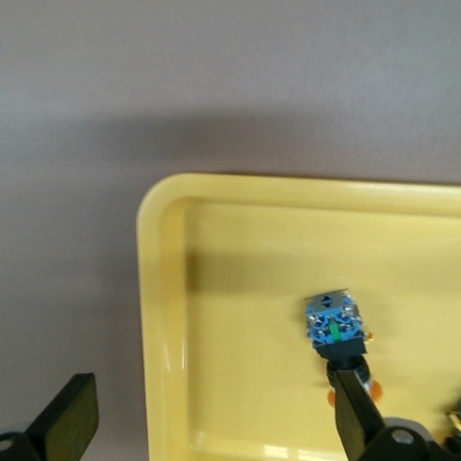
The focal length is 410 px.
To bring the tool in line with the yellow tray at (457, 274), nudge it right.
